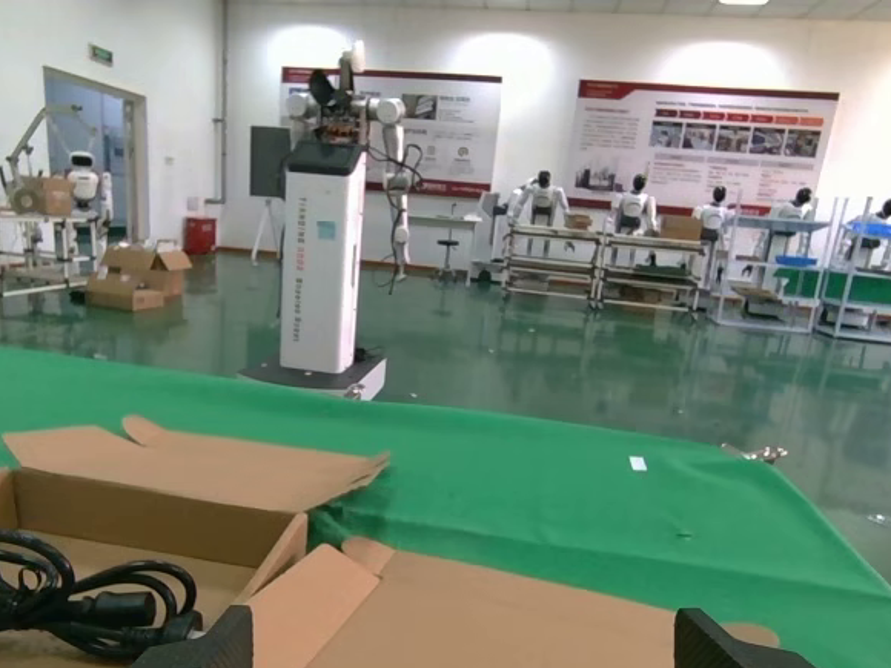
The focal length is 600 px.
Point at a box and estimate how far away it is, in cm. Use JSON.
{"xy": [679, 226], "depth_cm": 568.8}
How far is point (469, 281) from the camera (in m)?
6.352
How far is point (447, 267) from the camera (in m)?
6.406
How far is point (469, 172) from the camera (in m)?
6.269
